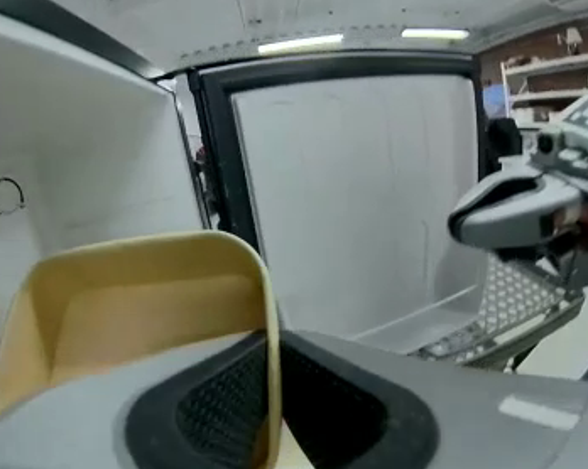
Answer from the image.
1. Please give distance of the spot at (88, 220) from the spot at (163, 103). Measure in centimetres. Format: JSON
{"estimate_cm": 17.1}
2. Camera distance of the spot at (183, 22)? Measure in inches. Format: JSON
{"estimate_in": 93.4}
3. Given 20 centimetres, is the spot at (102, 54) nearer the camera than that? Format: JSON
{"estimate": true}
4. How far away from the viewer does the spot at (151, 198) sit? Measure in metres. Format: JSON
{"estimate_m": 0.258}
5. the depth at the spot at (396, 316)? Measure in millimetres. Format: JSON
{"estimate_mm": 387}
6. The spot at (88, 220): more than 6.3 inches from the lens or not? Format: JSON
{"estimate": true}
